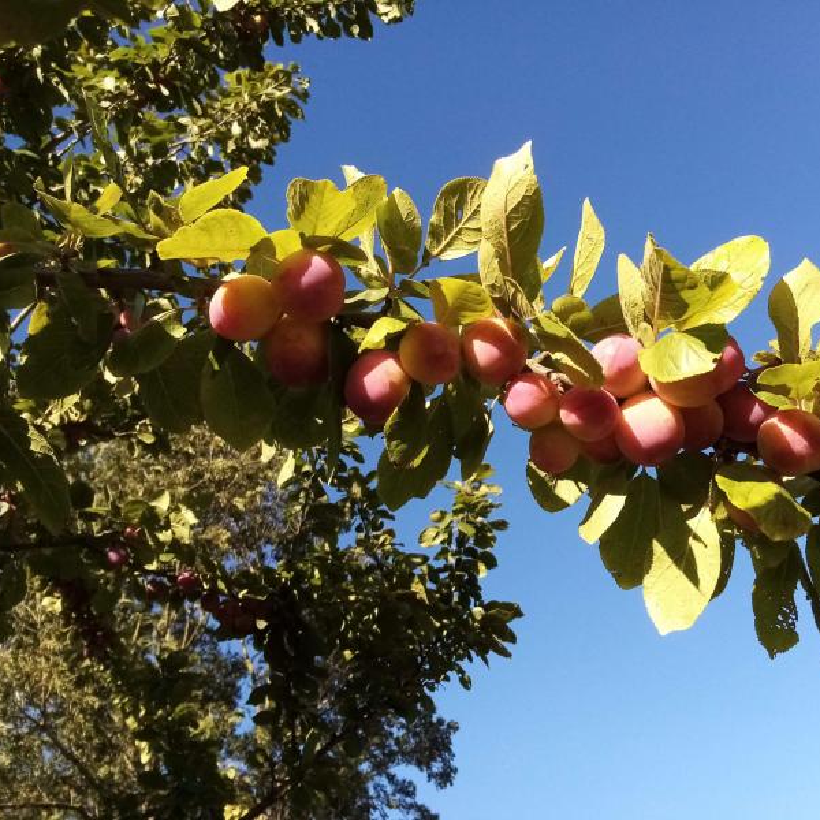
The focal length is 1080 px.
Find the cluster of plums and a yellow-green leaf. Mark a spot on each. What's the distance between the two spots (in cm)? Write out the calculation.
Cluster of plums: pixel (526, 391), depth ≈ 46.4 cm
Yellow-green leaf: pixel (215, 238), depth ≈ 45.4 cm
Offset across the image ≈ 14.6 cm
Depth offset = 46.4 - 45.4 = 1.0 cm
Total distance = sqrt(offset across the image^2 + depth offset^2) = sqrt(14.6^2 + 1.0^2) = 14.6 cm
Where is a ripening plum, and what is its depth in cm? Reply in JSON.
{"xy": [705, 380], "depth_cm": 44.0}
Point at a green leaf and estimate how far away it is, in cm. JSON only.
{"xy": [511, 230], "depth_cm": 46.0}
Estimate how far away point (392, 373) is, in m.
0.466
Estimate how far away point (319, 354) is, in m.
0.492
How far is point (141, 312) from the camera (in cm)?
51.3
